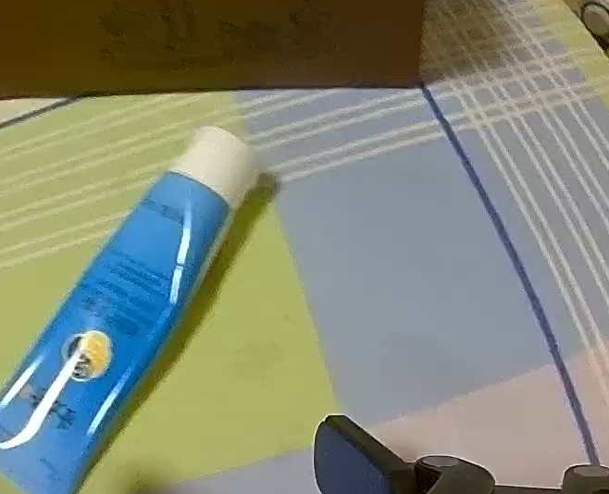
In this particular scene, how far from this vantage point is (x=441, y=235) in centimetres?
24.5

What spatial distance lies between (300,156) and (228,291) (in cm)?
6.2

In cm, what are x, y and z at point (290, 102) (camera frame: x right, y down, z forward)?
(-0.5, -5.9, 28.0)

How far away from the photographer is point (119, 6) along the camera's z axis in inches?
9.51

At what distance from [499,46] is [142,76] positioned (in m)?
0.156

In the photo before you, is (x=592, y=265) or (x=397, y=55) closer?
(x=592, y=265)

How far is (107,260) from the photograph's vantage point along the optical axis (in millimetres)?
231

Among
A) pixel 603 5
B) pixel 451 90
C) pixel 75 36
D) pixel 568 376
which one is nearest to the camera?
pixel 568 376

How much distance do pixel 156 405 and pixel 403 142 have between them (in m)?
0.135

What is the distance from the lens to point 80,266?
247 mm

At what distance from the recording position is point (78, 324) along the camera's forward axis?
0.224 m

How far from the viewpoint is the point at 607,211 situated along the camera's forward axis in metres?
0.246

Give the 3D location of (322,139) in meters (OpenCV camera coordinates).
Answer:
(0.008, -0.042, 0.269)

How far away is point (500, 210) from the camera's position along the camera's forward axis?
0.249 metres

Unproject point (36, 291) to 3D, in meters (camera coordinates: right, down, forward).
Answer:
(-0.098, 0.017, 0.242)

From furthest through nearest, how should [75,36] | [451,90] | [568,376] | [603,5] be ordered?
[603,5] → [451,90] → [75,36] → [568,376]

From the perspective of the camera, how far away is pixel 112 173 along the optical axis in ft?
0.879

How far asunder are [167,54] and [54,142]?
0.206ft

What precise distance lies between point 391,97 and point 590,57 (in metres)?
0.097

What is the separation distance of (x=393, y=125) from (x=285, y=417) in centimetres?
12.3

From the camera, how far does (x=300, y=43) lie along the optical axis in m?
0.259

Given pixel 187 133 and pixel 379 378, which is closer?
pixel 379 378

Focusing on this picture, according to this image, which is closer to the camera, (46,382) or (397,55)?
(46,382)
